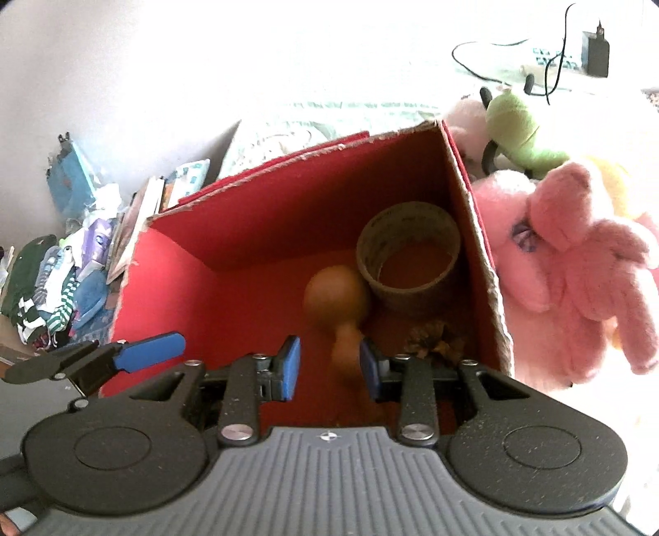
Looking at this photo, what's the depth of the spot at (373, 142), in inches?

7.3

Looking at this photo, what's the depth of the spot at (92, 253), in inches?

20.7

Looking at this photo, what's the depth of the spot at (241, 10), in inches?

13.6

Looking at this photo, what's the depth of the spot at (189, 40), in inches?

15.0

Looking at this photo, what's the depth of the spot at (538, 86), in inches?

11.5

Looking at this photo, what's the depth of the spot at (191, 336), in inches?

11.4

